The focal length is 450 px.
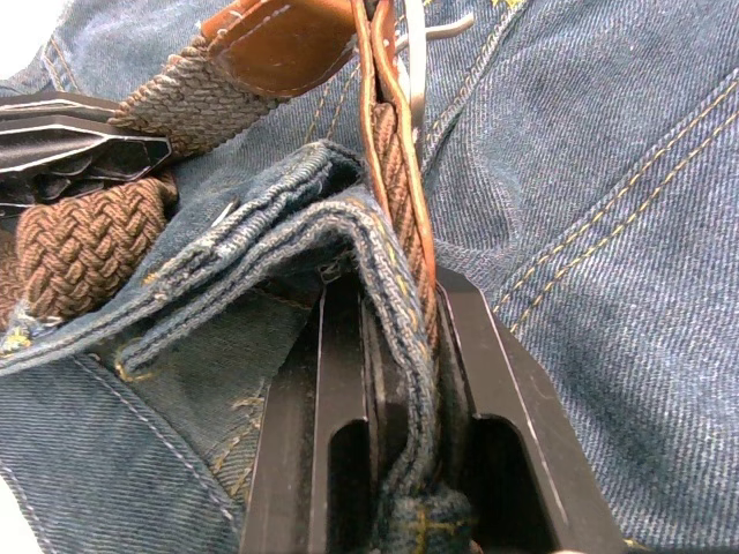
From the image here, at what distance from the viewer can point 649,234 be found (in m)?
0.09

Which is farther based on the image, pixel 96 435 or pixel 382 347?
pixel 96 435

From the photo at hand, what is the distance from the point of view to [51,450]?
3.89 inches

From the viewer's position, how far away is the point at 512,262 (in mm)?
98

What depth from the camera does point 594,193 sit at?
0.10 m

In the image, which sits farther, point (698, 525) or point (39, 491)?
point (39, 491)

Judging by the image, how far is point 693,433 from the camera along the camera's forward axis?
71mm

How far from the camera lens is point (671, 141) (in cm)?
9.9

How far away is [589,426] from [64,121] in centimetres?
13.8

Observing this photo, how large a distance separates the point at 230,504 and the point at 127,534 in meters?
0.02

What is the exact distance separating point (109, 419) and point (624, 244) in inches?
4.59

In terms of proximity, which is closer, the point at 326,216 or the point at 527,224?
the point at 326,216

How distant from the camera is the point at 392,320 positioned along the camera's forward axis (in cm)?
6.3

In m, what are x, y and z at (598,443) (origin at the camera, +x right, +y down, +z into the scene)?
(0.042, 0.032, 0.081)

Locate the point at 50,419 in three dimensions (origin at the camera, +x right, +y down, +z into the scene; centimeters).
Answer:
(-7.2, 3.5, 10.2)

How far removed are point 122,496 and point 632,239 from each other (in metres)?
0.12

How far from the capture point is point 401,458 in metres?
0.06

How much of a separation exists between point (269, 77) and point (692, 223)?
0.314 feet

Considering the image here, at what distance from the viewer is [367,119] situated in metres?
0.07

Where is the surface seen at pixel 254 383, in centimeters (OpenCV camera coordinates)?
(-2.4, 2.4, 9.5)

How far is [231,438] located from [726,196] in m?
0.11
